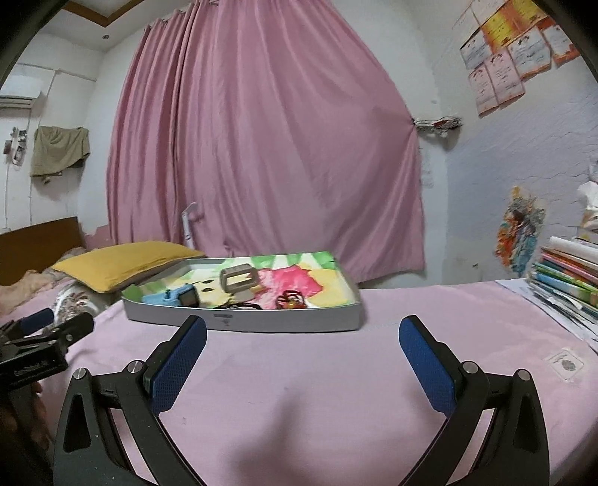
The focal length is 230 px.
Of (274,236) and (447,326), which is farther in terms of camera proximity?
(274,236)

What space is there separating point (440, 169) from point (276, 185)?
1.09 meters

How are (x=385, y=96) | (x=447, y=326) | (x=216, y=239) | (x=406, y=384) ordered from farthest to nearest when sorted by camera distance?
(x=216, y=239), (x=385, y=96), (x=447, y=326), (x=406, y=384)

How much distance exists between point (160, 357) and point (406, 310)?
32.1 centimetres

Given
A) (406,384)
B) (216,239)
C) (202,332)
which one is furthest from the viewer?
(216,239)

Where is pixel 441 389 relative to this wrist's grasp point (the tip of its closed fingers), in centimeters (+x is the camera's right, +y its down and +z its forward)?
(5.0, 1.3, -6.9)

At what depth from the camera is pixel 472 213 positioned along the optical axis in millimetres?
1023

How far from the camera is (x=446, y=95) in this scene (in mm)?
1023

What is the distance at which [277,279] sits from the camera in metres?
0.45

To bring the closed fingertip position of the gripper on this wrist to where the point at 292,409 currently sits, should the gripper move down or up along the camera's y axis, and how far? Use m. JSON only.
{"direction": "down", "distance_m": 0.090}

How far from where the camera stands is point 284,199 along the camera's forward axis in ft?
4.48

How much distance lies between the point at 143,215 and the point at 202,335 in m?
1.87

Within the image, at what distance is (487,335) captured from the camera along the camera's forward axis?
209mm

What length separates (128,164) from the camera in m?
1.41

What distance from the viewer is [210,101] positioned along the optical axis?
1256 mm

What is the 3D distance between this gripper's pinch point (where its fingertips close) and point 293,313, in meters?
0.13

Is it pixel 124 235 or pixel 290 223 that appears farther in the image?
pixel 124 235

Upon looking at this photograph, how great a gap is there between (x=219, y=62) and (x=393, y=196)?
1.54 metres

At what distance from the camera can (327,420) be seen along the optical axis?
0.14 metres

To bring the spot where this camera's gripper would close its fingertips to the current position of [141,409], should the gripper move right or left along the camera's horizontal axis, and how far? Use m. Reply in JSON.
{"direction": "left", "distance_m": 0.048}

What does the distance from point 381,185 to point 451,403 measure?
138.0 centimetres

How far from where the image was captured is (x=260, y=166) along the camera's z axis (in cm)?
133.5

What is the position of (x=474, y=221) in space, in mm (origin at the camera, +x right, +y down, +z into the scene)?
(970, -170, 1008)

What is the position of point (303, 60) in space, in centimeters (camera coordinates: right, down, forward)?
(1.6, -125.7, 112.0)

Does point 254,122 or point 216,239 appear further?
point 216,239

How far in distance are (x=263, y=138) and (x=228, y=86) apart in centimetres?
51.4

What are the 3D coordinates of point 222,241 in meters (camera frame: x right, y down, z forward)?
(-0.530, -0.072, 1.497)
